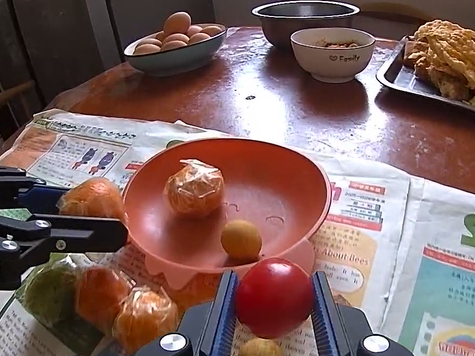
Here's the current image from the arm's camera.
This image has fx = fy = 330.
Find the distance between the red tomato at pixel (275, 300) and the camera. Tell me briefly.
10.5 cm, roughly.
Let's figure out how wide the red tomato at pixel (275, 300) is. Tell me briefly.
Somewhere near 2.6 cm.
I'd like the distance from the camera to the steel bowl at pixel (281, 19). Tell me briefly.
Estimated at 45.3 cm.
